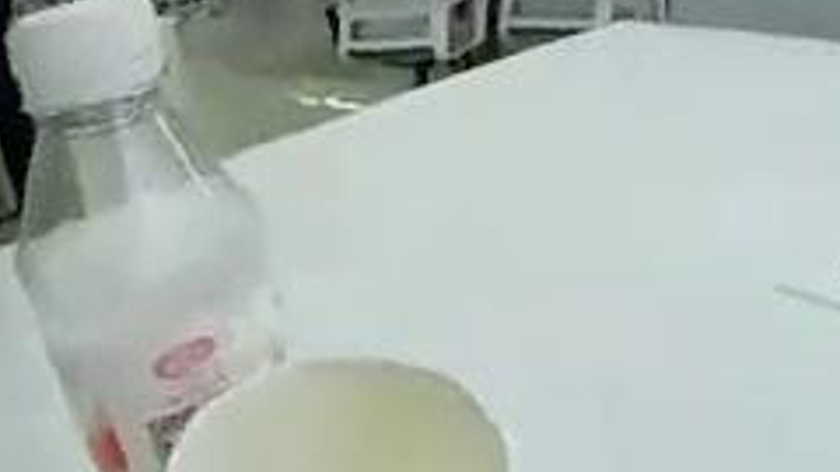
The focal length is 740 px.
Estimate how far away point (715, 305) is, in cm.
30.6
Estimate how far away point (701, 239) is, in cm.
36.6
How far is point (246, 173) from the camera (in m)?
0.594
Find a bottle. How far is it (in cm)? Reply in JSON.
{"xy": [145, 277], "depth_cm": 14.2}
